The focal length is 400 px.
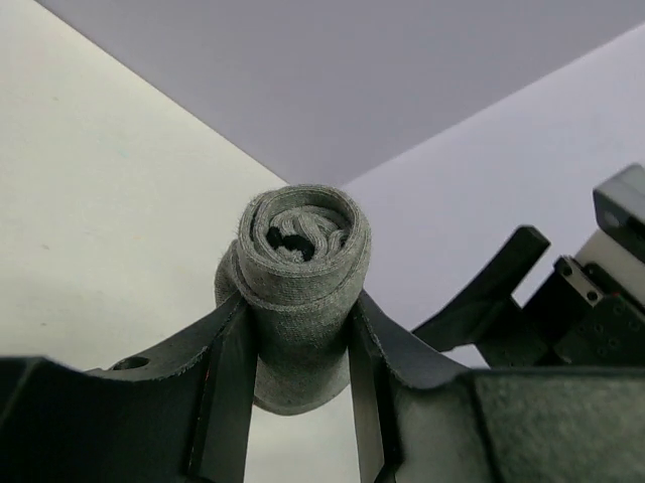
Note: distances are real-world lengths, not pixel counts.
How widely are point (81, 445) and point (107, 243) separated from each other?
435 millimetres

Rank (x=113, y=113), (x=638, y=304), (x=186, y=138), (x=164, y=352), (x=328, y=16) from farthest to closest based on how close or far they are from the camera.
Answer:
1. (x=186, y=138)
2. (x=328, y=16)
3. (x=113, y=113)
4. (x=638, y=304)
5. (x=164, y=352)

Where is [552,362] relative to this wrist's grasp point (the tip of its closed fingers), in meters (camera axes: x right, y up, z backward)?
(0.148, -0.055, -0.091)

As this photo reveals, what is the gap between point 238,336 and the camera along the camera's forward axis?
0.102 meters

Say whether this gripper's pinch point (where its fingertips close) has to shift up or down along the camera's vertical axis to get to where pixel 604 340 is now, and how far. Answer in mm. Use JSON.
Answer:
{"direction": "down", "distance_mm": 35}

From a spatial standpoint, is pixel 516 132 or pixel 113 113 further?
pixel 516 132

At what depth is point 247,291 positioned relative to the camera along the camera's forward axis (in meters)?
0.112

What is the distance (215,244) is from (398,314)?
1.418 feet

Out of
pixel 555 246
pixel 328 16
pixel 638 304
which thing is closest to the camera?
pixel 638 304

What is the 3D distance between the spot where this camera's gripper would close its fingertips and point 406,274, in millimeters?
733

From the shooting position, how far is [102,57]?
0.547 m

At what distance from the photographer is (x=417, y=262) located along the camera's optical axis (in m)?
0.852

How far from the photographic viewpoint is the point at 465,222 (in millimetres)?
825

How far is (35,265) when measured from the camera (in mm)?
349

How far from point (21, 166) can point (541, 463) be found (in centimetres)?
47.2

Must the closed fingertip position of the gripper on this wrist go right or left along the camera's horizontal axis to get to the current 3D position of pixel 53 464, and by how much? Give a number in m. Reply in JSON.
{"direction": "left", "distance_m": 0.021}

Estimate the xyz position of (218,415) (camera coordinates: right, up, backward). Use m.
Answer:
(-0.022, -0.036, -0.083)

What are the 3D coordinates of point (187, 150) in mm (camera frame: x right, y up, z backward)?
(-215, 152, -636)

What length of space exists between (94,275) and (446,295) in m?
0.637

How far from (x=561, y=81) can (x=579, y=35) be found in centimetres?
8.5

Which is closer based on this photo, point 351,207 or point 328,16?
point 351,207

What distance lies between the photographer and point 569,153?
2.497ft

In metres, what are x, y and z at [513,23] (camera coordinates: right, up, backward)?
(0.340, 0.390, -0.689)

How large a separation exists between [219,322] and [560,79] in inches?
37.52

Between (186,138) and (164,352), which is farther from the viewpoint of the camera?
(186,138)

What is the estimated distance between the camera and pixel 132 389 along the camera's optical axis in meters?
0.047

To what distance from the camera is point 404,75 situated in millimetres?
738
